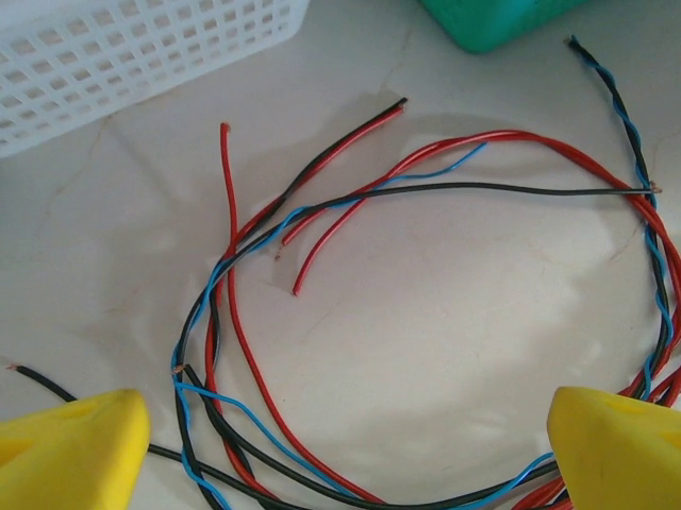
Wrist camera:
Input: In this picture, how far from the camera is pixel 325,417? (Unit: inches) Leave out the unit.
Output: 7.6
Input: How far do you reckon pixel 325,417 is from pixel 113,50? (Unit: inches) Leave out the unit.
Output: 7.3
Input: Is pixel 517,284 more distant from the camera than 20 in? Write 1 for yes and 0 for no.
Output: 0
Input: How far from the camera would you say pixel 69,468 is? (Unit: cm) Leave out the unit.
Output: 7.0
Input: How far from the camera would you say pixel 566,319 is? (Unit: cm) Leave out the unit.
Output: 21.3
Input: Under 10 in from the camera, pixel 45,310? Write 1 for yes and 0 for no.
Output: 1
